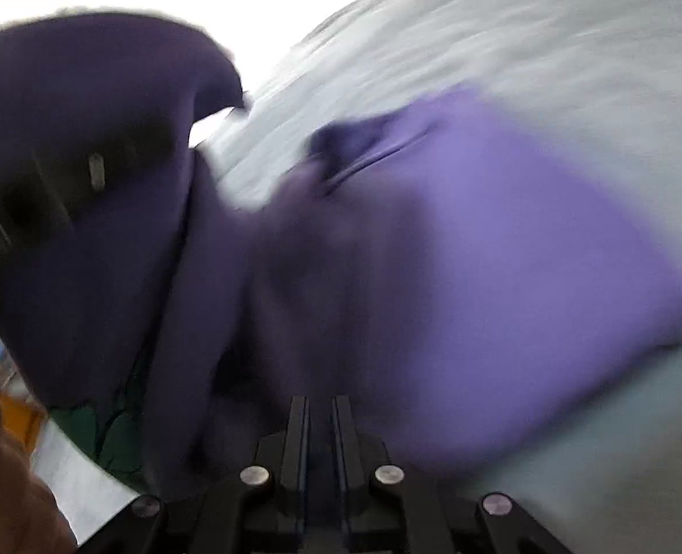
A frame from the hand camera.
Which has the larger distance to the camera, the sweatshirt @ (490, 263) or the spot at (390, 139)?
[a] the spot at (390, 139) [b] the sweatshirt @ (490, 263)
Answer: a
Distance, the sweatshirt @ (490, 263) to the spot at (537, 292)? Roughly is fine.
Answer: 0.03 m.
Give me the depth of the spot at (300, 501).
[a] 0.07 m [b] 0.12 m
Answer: a
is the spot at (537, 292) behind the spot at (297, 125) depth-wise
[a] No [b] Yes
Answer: a
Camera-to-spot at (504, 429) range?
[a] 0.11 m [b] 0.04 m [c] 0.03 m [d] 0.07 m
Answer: a
